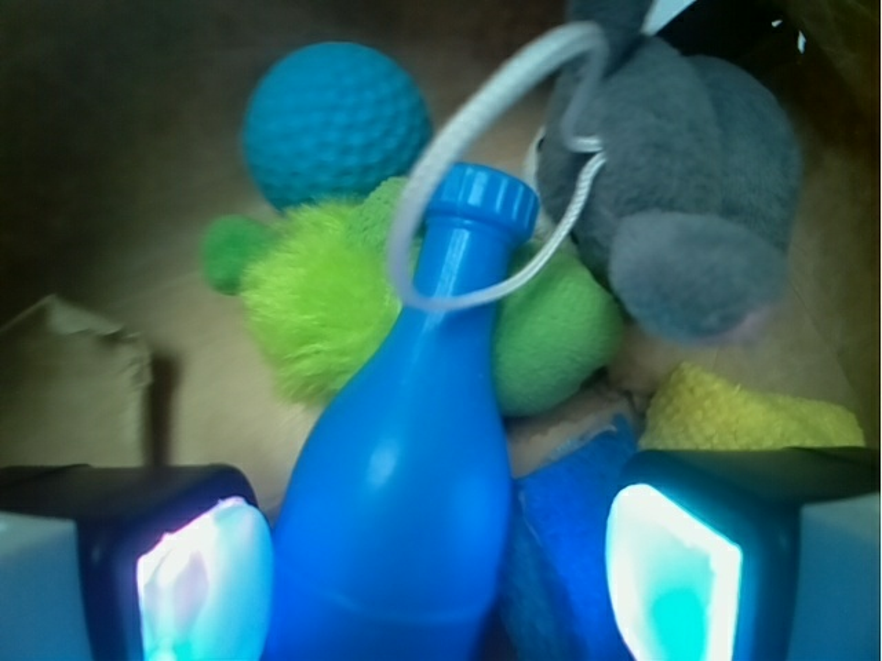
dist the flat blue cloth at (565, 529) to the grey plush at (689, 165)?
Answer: About 5.7 cm.
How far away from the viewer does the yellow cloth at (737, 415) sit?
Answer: About 7.8 cm.
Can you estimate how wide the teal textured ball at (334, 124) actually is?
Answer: About 3.8 cm.
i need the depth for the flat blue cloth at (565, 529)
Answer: About 7.0 cm.
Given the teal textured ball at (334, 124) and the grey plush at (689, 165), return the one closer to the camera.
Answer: The grey plush.
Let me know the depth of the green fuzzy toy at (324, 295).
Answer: About 7.4 cm.
